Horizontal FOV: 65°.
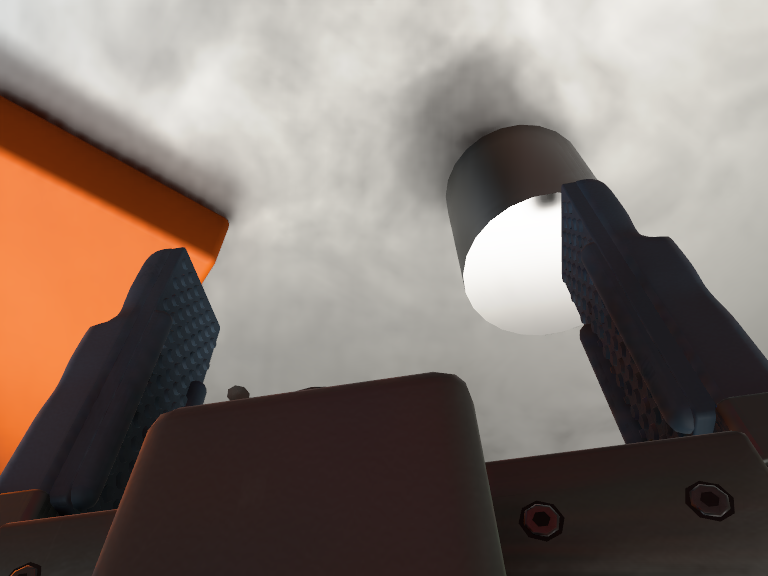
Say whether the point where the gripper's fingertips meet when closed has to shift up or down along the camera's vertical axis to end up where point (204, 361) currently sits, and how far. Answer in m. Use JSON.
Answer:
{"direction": "down", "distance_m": 0.026}

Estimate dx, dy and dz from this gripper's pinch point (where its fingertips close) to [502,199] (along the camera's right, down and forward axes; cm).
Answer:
(3.6, -1.9, 1.7)

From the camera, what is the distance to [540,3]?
0.187m

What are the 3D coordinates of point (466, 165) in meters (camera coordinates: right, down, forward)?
(0.028, -0.042, 0.207)

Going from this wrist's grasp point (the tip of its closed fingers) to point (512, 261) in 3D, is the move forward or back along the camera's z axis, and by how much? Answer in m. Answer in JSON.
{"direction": "forward", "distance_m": 0.022}

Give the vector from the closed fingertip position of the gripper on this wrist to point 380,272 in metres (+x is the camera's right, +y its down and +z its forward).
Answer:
(0.000, 0.001, 0.087)

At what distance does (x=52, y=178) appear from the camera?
18.7 cm

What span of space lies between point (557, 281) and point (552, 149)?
0.043m

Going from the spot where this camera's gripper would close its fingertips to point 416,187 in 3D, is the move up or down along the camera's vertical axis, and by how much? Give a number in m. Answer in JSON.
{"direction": "up", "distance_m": 0.030}

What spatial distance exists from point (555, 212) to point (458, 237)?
0.112 feet

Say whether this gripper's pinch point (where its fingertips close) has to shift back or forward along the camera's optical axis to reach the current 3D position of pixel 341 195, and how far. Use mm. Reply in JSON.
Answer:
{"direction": "forward", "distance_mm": 66}

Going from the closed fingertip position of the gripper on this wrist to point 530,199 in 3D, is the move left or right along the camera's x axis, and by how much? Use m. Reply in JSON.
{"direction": "right", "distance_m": 0.043}

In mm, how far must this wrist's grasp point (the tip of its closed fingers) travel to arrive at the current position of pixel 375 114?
71

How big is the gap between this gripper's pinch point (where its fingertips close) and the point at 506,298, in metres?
0.051

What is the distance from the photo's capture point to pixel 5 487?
0.096m

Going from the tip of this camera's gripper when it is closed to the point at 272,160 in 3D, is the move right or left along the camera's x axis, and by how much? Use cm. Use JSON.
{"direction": "left", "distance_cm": 3.8}

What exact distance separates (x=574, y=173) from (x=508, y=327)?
0.052m

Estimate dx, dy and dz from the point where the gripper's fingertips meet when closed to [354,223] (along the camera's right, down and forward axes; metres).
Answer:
(-0.010, -0.018, 0.073)

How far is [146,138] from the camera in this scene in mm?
210

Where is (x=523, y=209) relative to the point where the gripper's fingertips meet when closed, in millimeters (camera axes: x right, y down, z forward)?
(41, -15, 12)
